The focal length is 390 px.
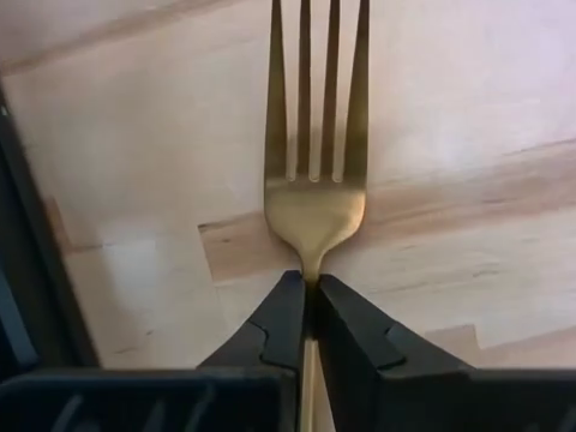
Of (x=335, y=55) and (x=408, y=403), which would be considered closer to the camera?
(x=408, y=403)

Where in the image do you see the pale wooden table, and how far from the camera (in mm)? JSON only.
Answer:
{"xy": [511, 144], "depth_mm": 100}

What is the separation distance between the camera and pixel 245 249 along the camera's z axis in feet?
0.362

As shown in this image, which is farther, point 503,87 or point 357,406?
point 503,87

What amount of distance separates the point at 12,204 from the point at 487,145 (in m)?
0.127

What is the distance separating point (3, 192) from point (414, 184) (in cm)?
11.0

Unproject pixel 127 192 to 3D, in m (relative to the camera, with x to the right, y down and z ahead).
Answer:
(-0.046, -0.007, 0.110)

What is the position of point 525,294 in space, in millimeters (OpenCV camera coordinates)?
(64, 21, 107)

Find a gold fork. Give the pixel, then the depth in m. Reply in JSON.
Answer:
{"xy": [316, 180], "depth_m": 0.102}

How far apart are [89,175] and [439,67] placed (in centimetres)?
9.9

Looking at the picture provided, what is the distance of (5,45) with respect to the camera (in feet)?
0.345

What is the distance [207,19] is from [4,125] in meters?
0.063

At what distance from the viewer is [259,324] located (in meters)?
0.072

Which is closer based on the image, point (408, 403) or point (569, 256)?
point (408, 403)

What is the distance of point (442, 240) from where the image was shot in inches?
4.16

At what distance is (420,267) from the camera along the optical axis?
108 mm

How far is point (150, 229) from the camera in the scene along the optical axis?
0.368 feet

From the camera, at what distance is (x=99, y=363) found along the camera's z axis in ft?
0.395

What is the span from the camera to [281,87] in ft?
0.329
